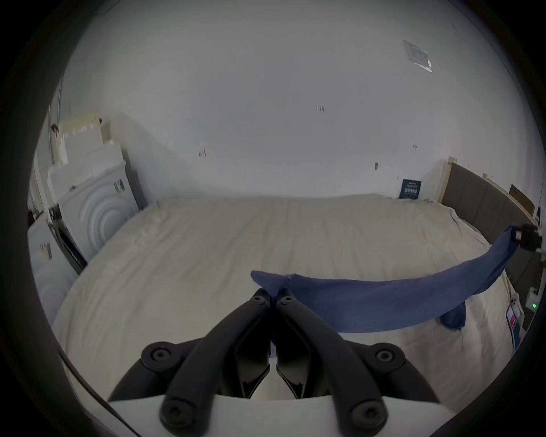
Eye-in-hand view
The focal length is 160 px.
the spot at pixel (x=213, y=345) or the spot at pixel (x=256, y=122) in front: the spot at pixel (x=213, y=345)
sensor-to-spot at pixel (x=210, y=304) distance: 33.6 centimeters
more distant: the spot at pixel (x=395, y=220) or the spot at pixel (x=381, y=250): the spot at pixel (x=395, y=220)
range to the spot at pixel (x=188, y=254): 48.6 centimeters
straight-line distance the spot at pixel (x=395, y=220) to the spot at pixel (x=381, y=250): 25.5 centimeters
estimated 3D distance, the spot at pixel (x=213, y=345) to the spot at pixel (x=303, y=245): 47.6 centimeters
